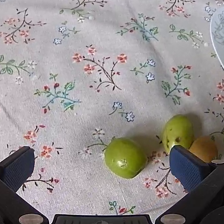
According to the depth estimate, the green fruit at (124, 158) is 18 cm from the camera.
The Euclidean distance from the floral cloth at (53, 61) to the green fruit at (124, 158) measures 13 cm.
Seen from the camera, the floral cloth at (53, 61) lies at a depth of 24 cm.
